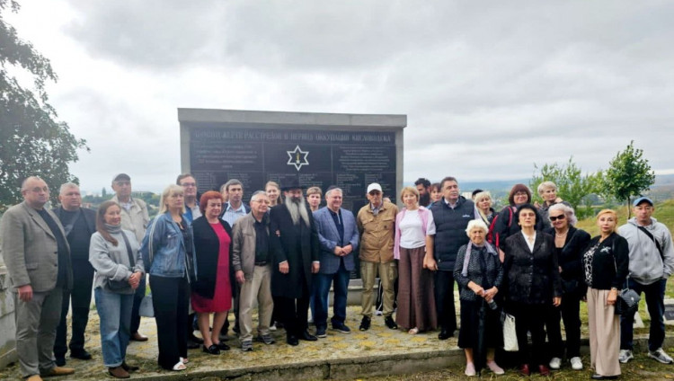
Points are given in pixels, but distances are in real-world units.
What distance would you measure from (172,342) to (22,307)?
1.52 meters

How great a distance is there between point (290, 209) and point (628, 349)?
465cm

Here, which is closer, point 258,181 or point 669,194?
point 258,181

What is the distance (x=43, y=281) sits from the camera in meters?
4.35

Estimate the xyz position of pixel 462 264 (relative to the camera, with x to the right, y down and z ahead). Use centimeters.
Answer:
(148, 87, 495)

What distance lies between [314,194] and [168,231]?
217 centimetres

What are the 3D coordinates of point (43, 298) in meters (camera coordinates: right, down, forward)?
(-3.08, 1.14, 4.41)

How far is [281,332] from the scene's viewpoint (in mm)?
6141

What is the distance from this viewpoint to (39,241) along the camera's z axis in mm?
4379

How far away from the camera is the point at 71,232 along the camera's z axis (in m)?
5.04

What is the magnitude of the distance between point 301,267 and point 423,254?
1.70 m

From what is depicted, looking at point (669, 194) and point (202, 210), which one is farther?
point (669, 194)

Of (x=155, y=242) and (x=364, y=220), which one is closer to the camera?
(x=155, y=242)

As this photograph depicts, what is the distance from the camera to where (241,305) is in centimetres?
529

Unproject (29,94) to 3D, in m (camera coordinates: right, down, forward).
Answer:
(-13.79, -4.29, 18.83)

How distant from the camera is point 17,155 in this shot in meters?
18.3

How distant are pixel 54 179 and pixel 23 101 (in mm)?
3590

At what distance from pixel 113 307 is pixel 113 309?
18 mm

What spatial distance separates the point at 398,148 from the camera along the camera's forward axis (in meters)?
8.01

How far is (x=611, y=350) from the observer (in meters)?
4.68

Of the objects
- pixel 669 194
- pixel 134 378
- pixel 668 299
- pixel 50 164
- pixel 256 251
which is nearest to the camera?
pixel 134 378

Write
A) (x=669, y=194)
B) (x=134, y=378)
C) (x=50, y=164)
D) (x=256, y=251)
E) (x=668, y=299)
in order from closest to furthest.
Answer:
(x=134, y=378)
(x=256, y=251)
(x=668, y=299)
(x=50, y=164)
(x=669, y=194)

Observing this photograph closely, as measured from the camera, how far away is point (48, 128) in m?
18.9
